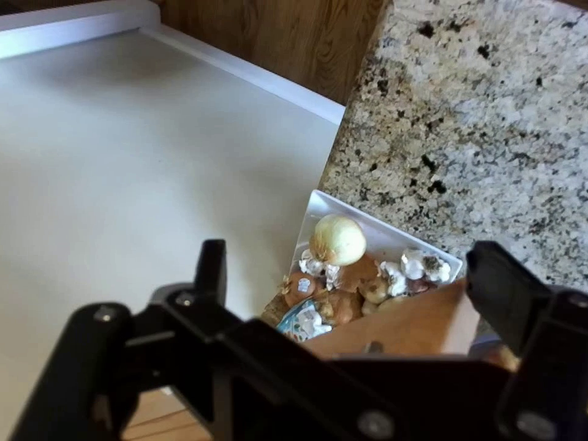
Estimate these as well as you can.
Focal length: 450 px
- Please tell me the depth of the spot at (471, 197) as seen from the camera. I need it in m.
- 0.697 meters
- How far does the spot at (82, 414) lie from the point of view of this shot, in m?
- 0.076 meters
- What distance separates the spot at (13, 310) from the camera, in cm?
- 80.3 centimeters
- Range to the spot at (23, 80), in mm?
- 1393 millimeters
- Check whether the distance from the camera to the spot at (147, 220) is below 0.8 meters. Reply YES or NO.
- NO
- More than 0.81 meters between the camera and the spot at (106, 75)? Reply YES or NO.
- YES
